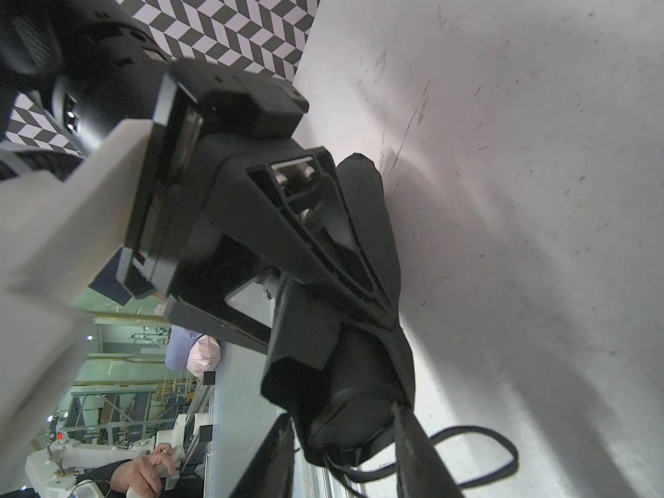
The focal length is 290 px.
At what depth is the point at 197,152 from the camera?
0.086 metres

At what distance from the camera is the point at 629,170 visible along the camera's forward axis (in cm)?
10.0

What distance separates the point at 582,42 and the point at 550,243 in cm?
7.6

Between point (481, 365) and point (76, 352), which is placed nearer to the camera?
point (76, 352)

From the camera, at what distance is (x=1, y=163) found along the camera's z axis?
76 millimetres

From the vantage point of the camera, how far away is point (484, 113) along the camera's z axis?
0.499 ft

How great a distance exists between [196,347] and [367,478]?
0.566 metres

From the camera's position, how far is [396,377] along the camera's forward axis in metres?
0.094

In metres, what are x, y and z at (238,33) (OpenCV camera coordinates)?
(-0.147, -0.312, 0.451)

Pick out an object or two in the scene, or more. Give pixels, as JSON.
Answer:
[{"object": "umbrella handle", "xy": [344, 420]}]

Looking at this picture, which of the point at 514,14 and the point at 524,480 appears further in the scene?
the point at 514,14

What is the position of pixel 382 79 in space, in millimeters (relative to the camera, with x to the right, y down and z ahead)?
(41, -129, 241)

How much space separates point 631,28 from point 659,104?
32mm

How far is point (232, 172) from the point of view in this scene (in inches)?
3.38

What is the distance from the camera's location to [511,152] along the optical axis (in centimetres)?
13.6

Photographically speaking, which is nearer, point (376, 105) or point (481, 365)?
point (481, 365)

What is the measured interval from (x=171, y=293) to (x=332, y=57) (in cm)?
32.7

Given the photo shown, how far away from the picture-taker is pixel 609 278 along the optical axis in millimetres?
98
